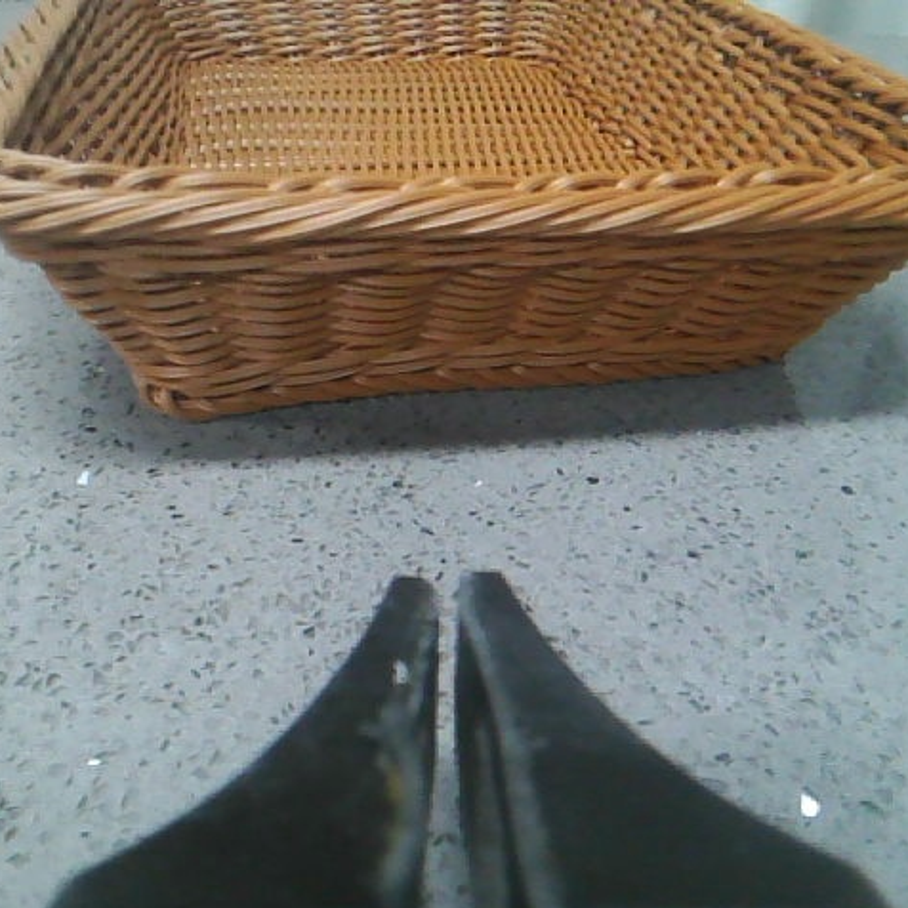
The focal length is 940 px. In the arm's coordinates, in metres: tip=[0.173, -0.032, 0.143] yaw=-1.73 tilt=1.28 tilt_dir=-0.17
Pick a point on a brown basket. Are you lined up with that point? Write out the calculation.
Brown basket: at (466, 212)
Spot straight below the gripper: (418, 848)
Error right in the image ≈ 0.002 m
Error up in the image ≈ 0.090 m
Image right, in the arm's axes = (cos(yaw), sin(yaw)) = (cos(-1.73), sin(-1.73)) = (-0.159, -0.987)
Image up, in the arm's axes = (-sin(yaw), cos(yaw)) = (0.987, -0.159)
Move = error right × image right + error up × image up = 0.002 × (-0.159, -0.987) + 0.090 × (0.987, -0.159) = (0.089, -0.016) m
Goal = tip + move = (0.173, -0.032) + (0.089, -0.016) = (0.262, -0.048) m
Length of the move = √(0.089² + (-0.016)²) = 0.090 m
Lined up (within 0.02 m)? 0.090 ≥ 0.02, so no
